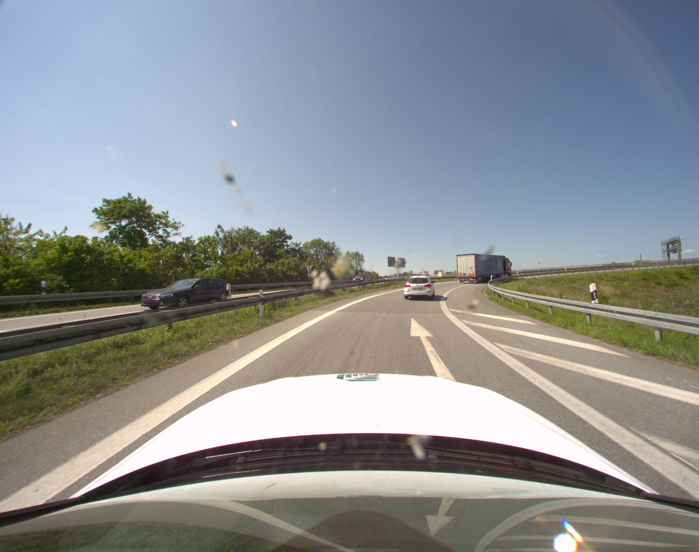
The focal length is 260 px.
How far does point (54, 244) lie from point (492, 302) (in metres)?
28.1

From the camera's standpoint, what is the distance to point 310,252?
46200 mm

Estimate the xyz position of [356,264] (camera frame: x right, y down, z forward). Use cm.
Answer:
(44, -244, 6230)

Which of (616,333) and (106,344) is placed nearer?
(106,344)

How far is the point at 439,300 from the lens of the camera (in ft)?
51.9

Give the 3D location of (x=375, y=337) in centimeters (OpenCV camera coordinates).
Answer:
(53, 153, 645)

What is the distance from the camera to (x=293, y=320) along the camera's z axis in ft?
28.8

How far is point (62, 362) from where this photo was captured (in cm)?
424

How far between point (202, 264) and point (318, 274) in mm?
17632

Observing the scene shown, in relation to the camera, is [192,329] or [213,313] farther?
[213,313]

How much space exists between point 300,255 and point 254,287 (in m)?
18.9

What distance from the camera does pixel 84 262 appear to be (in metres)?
14.3

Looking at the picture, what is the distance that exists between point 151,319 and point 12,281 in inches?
470

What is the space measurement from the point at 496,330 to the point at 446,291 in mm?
16341

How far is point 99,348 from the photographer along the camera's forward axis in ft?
17.2

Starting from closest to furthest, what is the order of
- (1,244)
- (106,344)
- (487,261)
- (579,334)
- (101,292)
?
1. (106,344)
2. (579,334)
3. (101,292)
4. (1,244)
5. (487,261)

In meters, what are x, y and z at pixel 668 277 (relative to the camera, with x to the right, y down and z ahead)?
(54.05, 0.56, 45.04)

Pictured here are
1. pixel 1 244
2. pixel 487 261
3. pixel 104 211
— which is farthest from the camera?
pixel 487 261

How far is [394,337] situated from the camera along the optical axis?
6.39 meters

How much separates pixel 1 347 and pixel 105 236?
2755cm

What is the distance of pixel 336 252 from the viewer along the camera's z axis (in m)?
53.8

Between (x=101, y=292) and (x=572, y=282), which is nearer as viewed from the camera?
(x=101, y=292)

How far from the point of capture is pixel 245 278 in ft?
90.2
